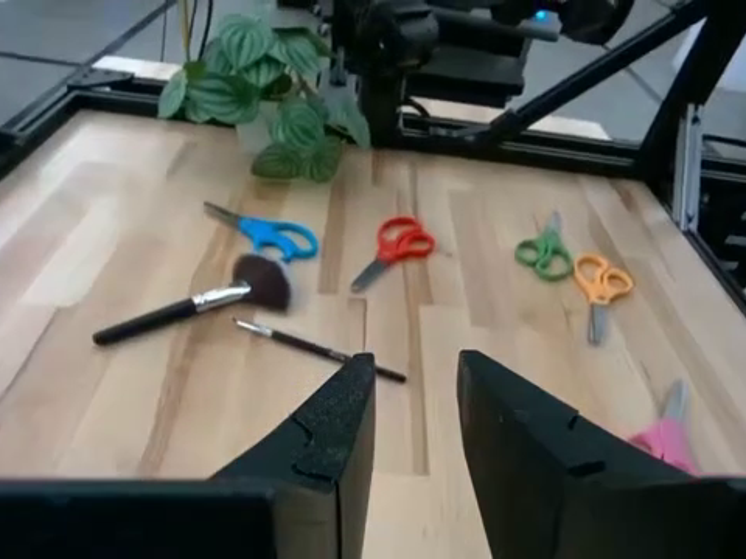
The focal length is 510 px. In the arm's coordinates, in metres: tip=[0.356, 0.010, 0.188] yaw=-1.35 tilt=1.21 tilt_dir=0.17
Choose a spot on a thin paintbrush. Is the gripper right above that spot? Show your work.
Thin paintbrush: at (320, 350)
Going straight down, the gripper lands: below the picture
Gap right in the picture ≈ -0.023 m
Gap up in the picture ≈ 0.180 m
Picture right, in the arm's axes = (cos(yaw), sin(yaw)) = (cos(-1.35), sin(-1.35)) = (0.219, -0.976)
Picture up, in the arm's axes = (-sin(yaw), cos(yaw)) = (0.976, 0.219)
Move = gap right × picture right + gap up × picture up = -0.023 × (0.219, -0.976) + 0.180 × (0.976, 0.219) = (0.171, 0.062) m
New position = tip + move = (0.356, 0.010) + (0.171, 0.062) = (0.527, 0.072) m
Length of the move = √(0.171² + 0.062²) = 0.182 m
Lined up (within 0.02 m)? 0.182 ≥ 0.02, so no
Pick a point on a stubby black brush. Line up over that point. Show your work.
Stubby black brush: at (187, 303)
Going straight down, the gripper lands: below the picture
Gap right in the picture ≈ -0.127 m
Gap up in the picture ≈ 0.208 m
Picture right, in the arm's axes = (cos(yaw), sin(yaw)) = (cos(-1.35), sin(-1.35)) = (0.219, -0.976)
Picture up, in the arm's axes = (-sin(yaw), cos(yaw)) = (0.976, 0.219)
Move = gap right × picture right + gap up × picture up = -0.127 × (0.219, -0.976) + 0.208 × (0.976, 0.219) = (0.175, 0.170) m
New position = tip + move = (0.356, 0.010) + (0.175, 0.170) = (0.531, 0.180) m
Length of the move = √(0.175² + 0.170²) = 0.244 m
Lined up before the move (within 0.02 m)? 0.244 ≥ 0.02, so no
